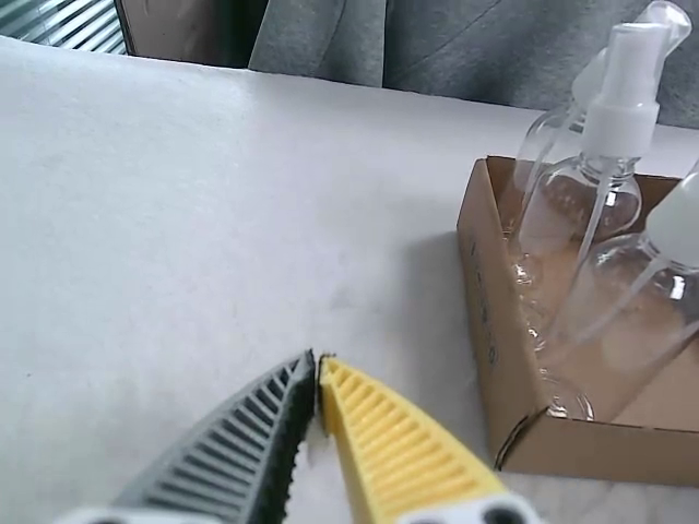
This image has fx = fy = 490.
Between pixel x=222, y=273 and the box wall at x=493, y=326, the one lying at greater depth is pixel x=222, y=273.
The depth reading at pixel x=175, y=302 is 24.7 centimetres.
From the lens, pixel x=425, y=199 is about 32.6 centimetres away.
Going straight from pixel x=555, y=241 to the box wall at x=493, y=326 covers 4.5 centimetres.
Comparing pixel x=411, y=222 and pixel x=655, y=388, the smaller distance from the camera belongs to pixel x=655, y=388.
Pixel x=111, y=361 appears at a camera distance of 22.2 centimetres.
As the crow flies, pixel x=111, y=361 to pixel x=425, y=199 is 20.7 centimetres.
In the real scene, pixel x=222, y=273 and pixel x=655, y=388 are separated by 22.3 centimetres, point to point.
